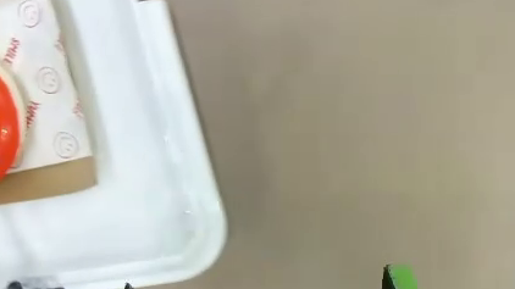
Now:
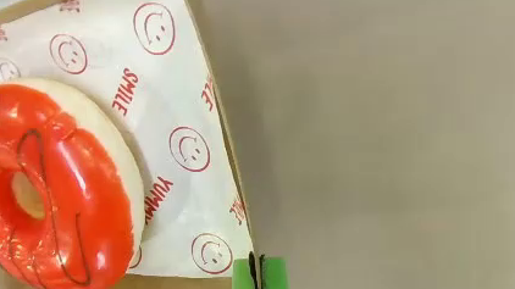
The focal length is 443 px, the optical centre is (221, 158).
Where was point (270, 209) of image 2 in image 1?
[254, 181]
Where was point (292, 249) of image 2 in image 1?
[276, 228]
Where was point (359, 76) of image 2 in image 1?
[349, 38]
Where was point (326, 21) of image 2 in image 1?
out of view
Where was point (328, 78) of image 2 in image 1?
[318, 39]
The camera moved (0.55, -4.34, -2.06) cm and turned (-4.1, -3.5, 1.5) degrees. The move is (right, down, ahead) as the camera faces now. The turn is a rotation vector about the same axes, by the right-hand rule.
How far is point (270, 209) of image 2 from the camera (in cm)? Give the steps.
Same point in image 1: (254, 181)
Lens distortion: small
With the camera's turn undone = (254, 181) rotated by (4.1, 3.5, -1.5) degrees = (282, 148)
Disparity in y = 148 - 209 = -61 px
Pixels from centre = 148 - 158 = -10 px
Depth = (focal length × move down - pixels from centre × move ahead) / disparity = (443 × (-4.34) - (-10) × (-2.06)) / (-61) = (-1922.62 - 20.6) / (-61) = -1943.22 / (-61) = 31.9 cm
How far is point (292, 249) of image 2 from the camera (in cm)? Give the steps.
Same point in image 1: (276, 228)
Lens distortion: small
With the camera's turn undone = (276, 228) rotated by (4.1, 3.5, -1.5) degrees = (305, 195)
Disparity in y = 195 - 249 = -54 px
Pixels from centre = 195 - 158 = 37 px
Depth = (focal length × move down - pixels from centre × move ahead) / disparity = (443 × (-4.34) - 37 × (-2.06)) / (-54) = (-1922.62 - (-76.22)) / (-54) = -1846.4 / (-54) = 34.2 cm
